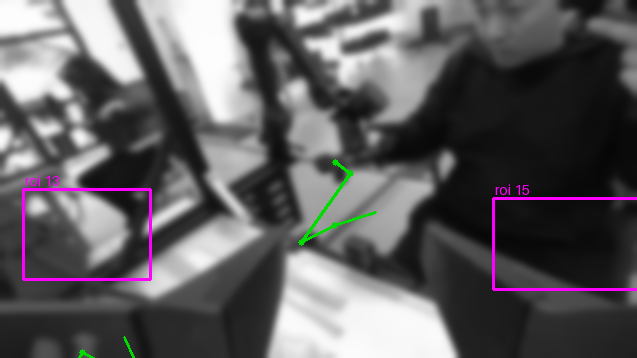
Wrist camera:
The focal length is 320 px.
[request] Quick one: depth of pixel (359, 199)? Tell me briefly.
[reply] The camera's distance to pixel (359, 199) comes out to 93.9 inches.
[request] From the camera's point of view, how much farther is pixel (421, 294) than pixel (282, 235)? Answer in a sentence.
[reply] The offset in depth of pixel (421, 294) relative to pixel (282, 235) is 14.4 inches.
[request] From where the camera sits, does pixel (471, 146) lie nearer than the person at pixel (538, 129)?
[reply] No.
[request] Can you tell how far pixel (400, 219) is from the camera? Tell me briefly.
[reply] In camera coordinates, pixel (400, 219) has a depth of 81.5 inches.
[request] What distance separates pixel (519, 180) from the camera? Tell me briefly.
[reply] The range from the camera to pixel (519, 180) is 26.0 inches.
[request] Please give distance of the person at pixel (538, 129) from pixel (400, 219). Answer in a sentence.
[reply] In the real scene, the person at pixel (538, 129) and pixel (400, 219) are separated by 59.4 inches, point to point.
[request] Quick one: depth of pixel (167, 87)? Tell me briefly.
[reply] The z-distance from the camera to pixel (167, 87) is 25.8 inches.
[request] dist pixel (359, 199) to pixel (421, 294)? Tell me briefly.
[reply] The distance from pixel (359, 199) to pixel (421, 294) is 75.9 inches.
